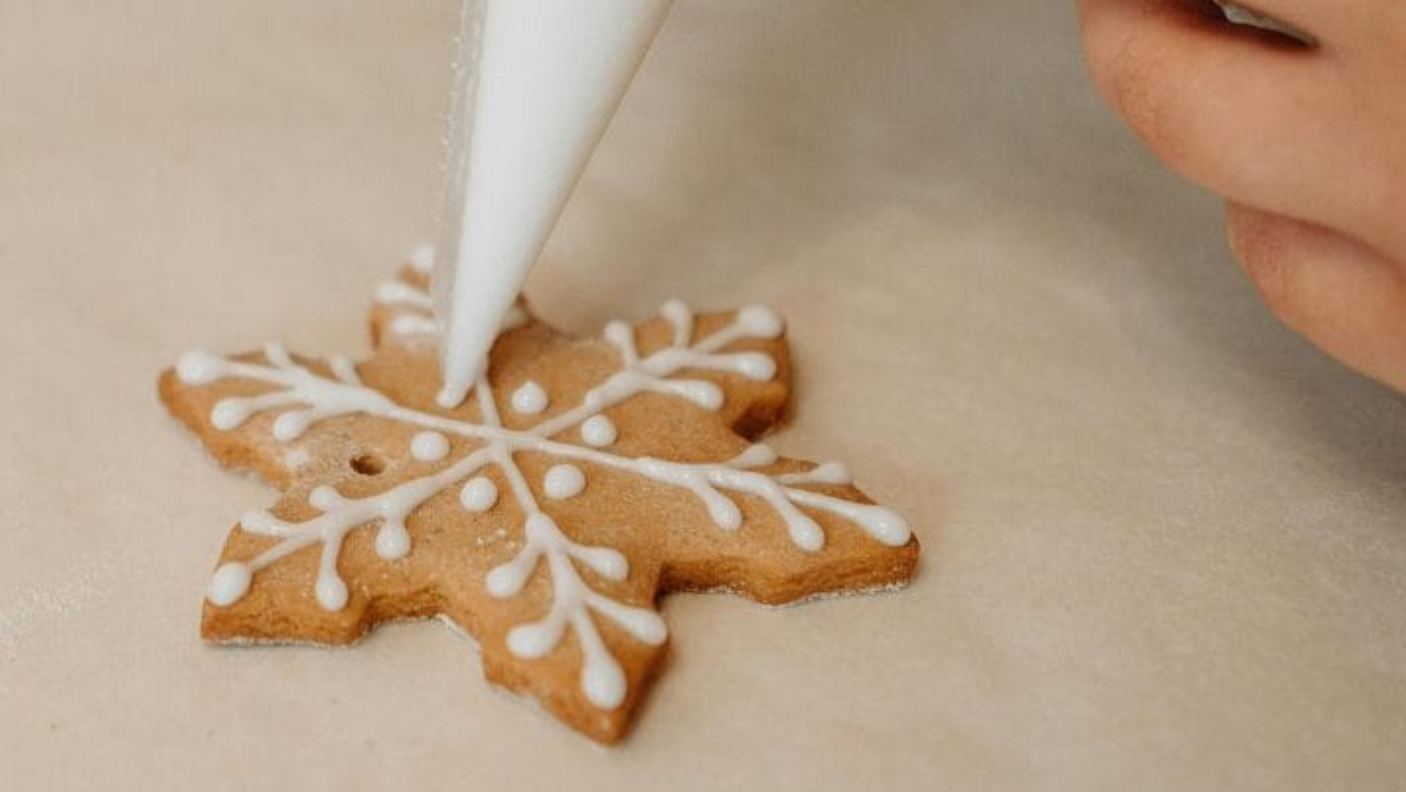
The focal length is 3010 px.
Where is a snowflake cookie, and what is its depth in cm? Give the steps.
Pixel: (526, 492)
Edge pixels: (174, 415), (903, 524)
Span in the image = √((903 - 174)² + (524 - 415)²) = 737 px
Actual span ≈ 8.8 cm
Distance from the camera = focal length × actual span / span in the image = 3010 × 8.8 / 737 = 35.9 cm
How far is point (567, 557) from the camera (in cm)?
35.1
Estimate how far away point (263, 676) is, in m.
0.347
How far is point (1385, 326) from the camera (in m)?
0.340
